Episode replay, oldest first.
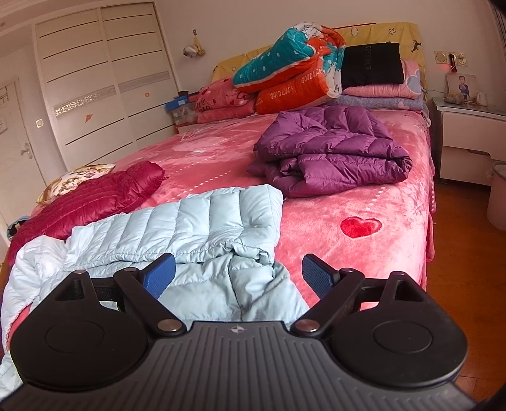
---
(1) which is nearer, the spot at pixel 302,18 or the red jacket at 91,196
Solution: red jacket at 91,196
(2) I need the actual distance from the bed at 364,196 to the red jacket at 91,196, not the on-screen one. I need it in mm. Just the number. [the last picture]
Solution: 618
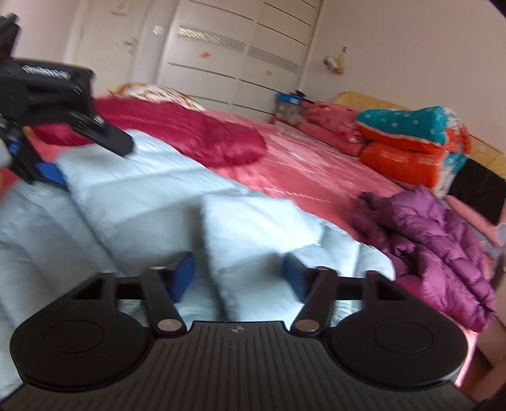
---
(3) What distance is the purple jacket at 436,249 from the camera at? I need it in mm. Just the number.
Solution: 288
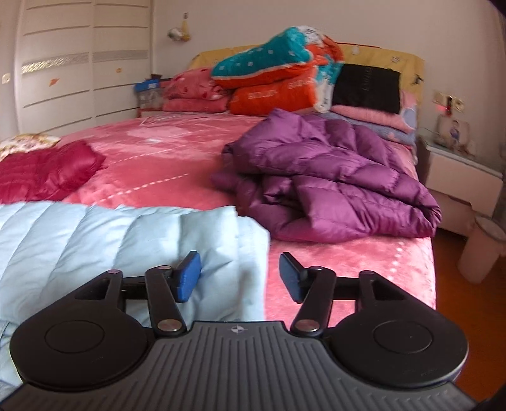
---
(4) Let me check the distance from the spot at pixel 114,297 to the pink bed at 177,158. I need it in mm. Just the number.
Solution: 512
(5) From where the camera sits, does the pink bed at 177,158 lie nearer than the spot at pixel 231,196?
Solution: no
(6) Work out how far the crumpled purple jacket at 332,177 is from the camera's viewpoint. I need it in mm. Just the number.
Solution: 290
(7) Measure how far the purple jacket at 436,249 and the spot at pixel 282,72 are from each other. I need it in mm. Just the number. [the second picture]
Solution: 2588
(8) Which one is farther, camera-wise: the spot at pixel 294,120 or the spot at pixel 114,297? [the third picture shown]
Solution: spot at pixel 294,120
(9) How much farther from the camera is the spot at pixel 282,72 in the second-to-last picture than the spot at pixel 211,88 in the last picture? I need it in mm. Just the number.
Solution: 1076
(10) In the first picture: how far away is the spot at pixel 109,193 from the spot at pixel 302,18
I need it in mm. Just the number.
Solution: 1757
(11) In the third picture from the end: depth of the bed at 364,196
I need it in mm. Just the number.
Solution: 366
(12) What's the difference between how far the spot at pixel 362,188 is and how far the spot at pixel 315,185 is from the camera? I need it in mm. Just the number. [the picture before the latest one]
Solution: 129
